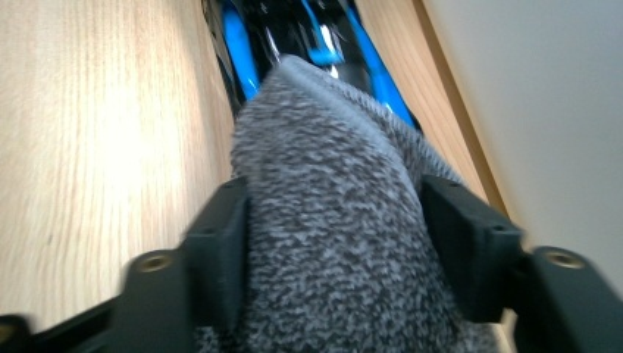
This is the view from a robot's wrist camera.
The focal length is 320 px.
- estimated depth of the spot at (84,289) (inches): 4.0
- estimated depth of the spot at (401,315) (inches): 2.9
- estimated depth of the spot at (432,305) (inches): 3.0
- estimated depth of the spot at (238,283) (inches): 2.9
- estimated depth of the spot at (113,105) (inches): 4.9
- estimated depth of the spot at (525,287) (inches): 2.5
